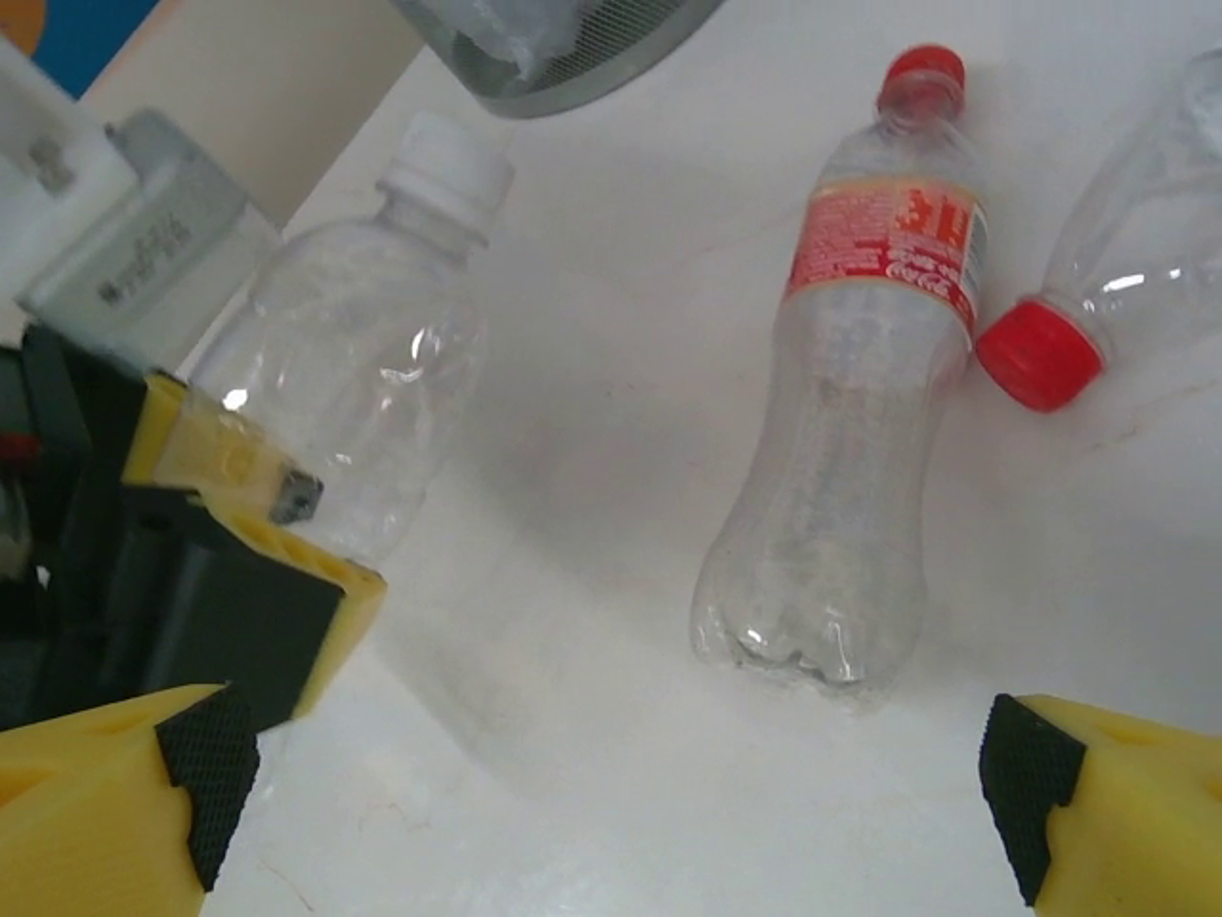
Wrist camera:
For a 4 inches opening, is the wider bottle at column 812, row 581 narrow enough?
Yes
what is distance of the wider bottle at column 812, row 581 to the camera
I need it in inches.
7.6 inches
